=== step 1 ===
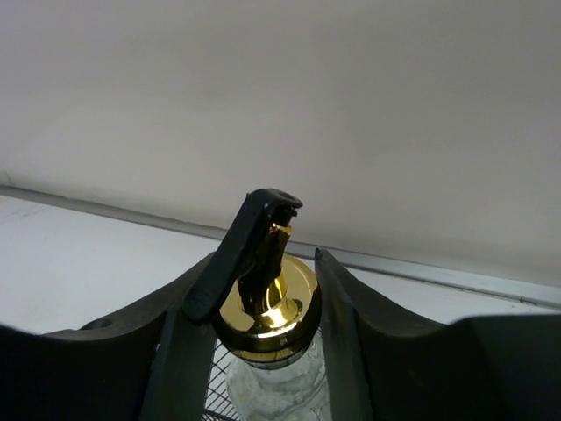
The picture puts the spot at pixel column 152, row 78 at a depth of 339mm.
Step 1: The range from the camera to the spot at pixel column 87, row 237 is 569mm.
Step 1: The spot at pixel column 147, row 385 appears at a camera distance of 66mm.
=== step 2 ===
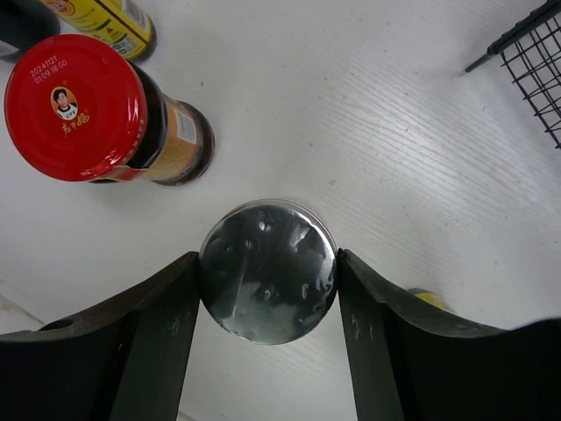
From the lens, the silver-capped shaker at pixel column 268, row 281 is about 131mm away.
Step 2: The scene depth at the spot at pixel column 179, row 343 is 117mm.
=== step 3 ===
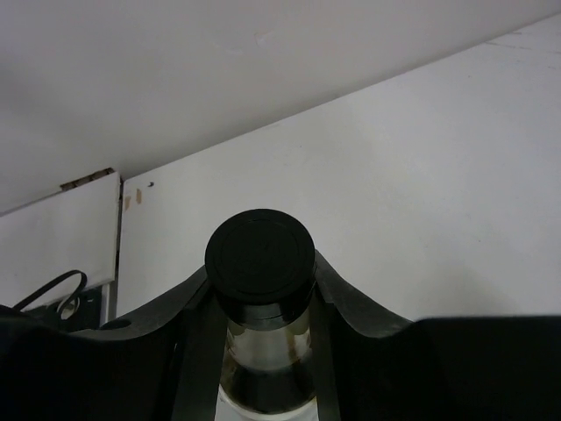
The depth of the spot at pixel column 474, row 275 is 313mm.
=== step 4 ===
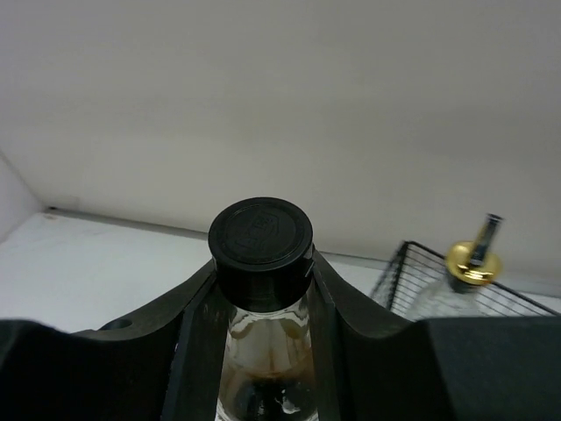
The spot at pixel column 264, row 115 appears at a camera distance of 495mm.
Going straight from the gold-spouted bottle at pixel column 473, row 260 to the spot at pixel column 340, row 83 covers 284mm.
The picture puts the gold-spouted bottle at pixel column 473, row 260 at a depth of 239mm.
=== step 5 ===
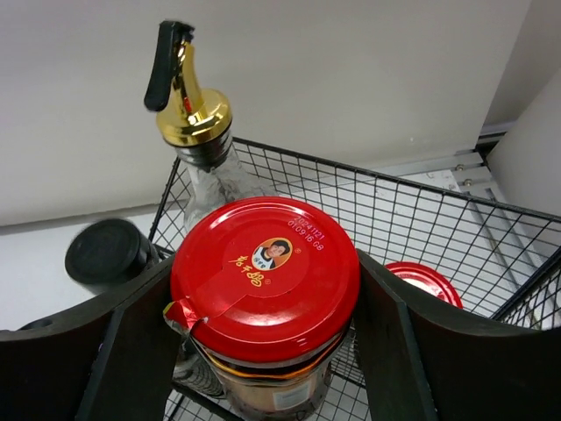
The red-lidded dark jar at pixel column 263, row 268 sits 111mm from the camera.
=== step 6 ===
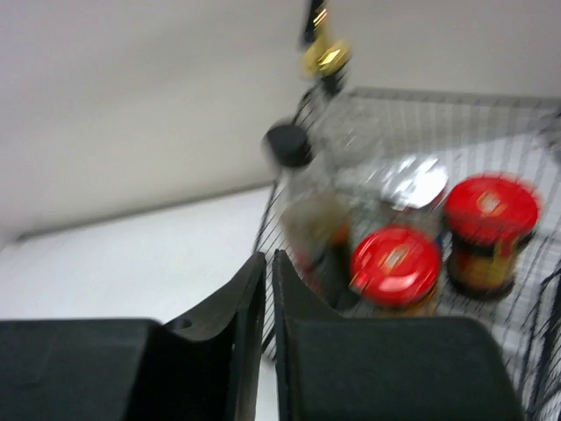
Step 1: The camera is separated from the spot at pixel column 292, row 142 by 344mm.
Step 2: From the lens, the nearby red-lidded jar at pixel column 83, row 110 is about 151mm away.
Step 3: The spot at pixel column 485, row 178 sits 365mm from the camera.
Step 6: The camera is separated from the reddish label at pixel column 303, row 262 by 292mm.
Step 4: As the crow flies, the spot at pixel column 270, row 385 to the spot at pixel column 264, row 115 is 416mm.
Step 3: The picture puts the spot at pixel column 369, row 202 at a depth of 387mm.
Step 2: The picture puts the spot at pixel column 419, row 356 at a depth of 62mm.
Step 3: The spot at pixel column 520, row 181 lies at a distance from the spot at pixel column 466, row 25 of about 253mm.
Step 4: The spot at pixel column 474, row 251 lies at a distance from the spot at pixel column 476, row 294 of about 56mm.
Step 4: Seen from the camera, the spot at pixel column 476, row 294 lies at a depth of 272mm.
